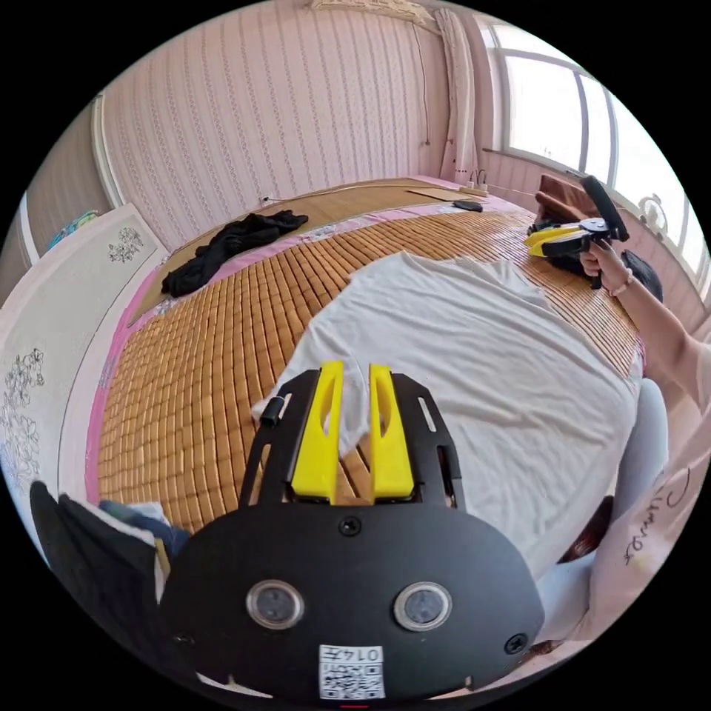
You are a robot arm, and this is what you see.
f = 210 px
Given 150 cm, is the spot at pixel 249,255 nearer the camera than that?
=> Yes.
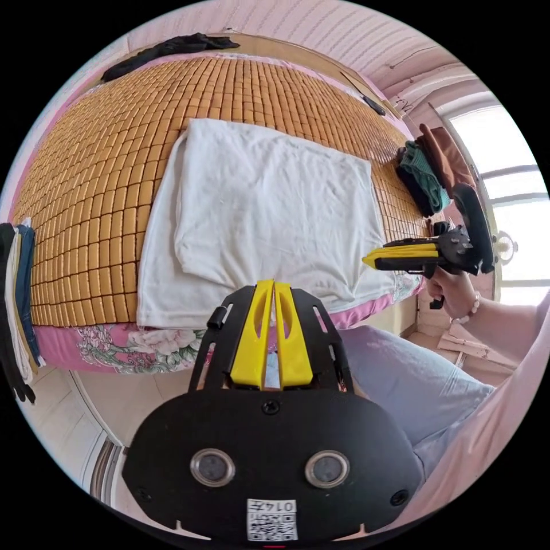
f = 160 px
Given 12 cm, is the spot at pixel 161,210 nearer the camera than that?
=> No.
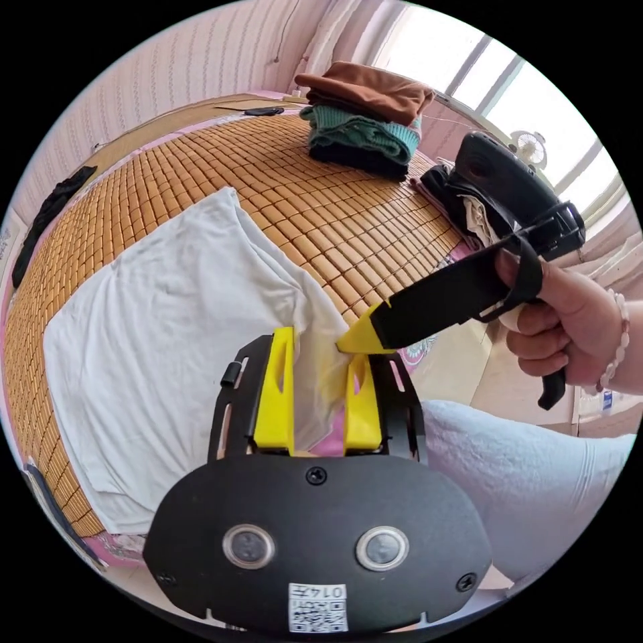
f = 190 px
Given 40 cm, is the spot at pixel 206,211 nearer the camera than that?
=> Yes.
